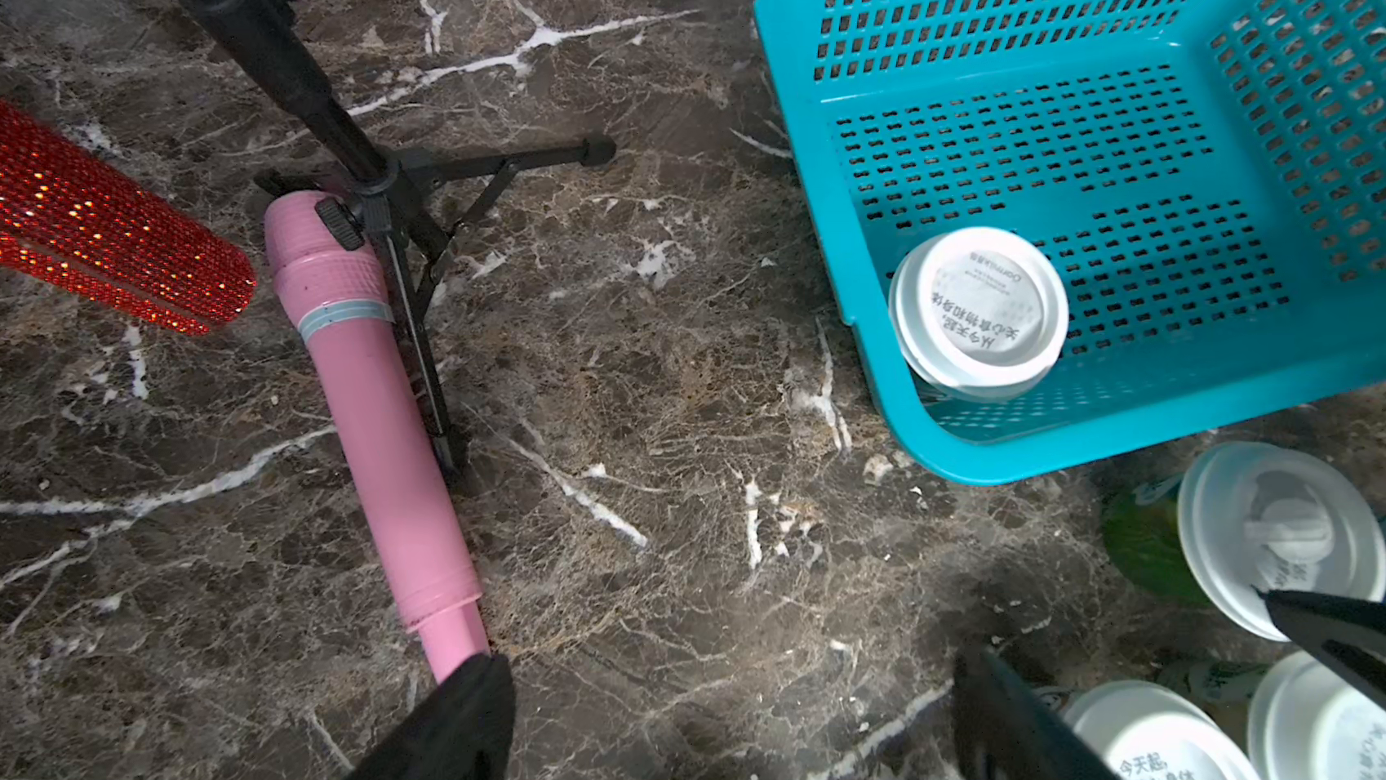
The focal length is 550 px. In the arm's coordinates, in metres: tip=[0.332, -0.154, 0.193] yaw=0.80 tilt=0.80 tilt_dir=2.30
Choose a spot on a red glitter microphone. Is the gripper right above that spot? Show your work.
Red glitter microphone: at (89, 230)
Going straight down, the gripper lands at: (707, 608)
Offset right in the picture: about -0.194 m
Offset up in the picture: about 0.110 m
Picture right, in the arm's axes = (cos(yaw), sin(yaw)) = (cos(0.80), sin(0.80)) = (0.697, 0.717)
Picture up, in the arm's axes = (-sin(yaw), cos(yaw)) = (-0.717, 0.697)
Move = offset right * picture right + offset up * picture up = -0.194 * (0.697, 0.717) + 0.110 * (-0.717, 0.697) = (-0.214, -0.062) m
New position = tip + move = (0.332, -0.154) + (-0.214, -0.062) = (0.118, -0.216) m
Distance to move = sqrt((-0.214)^2 + (-0.062)^2) = 0.223 m
Lined up (within 0.02 m)? 0.223 >= 0.02, so no
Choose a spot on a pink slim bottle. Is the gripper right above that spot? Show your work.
Pink slim bottle: at (369, 418)
Going straight down, the gripper lands at: (707, 608)
Offset right in the picture: about -0.151 m
Offset up in the picture: about 0.076 m
Picture right, in the arm's axes = (cos(yaw), sin(yaw)) = (cos(0.80), sin(0.80)) = (0.697, 0.717)
Picture up, in the arm's axes = (-sin(yaw), cos(yaw)) = (-0.717, 0.697)
Move = offset right * picture right + offset up * picture up = -0.151 * (0.697, 0.717) + 0.076 * (-0.717, 0.697) = (-0.160, -0.055) m
New position = tip + move = (0.332, -0.154) + (-0.160, -0.055) = (0.172, -0.209) m
Distance to move = sqrt((-0.160)^2 + (-0.055)^2) = 0.169 m
Lined up (within 0.02 m)? 0.169 >= 0.02, so no
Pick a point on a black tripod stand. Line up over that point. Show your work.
Black tripod stand: at (403, 189)
Going straight down, the gripper lands at: (707, 608)
Offset right in the picture: about -0.131 m
Offset up in the picture: about 0.160 m
Picture right, in the arm's axes = (cos(yaw), sin(yaw)) = (cos(0.80), sin(0.80)) = (0.697, 0.717)
Picture up, in the arm's axes = (-sin(yaw), cos(yaw)) = (-0.717, 0.697)
Move = offset right * picture right + offset up * picture up = -0.131 * (0.697, 0.717) + 0.160 * (-0.717, 0.697) = (-0.206, 0.018) m
New position = tip + move = (0.332, -0.154) + (-0.206, 0.018) = (0.126, -0.136) m
Distance to move = sqrt((-0.206)^2 + 0.018^2) = 0.207 m
Lined up to begin with (within 0.02 m)? 0.207 >= 0.02, so no
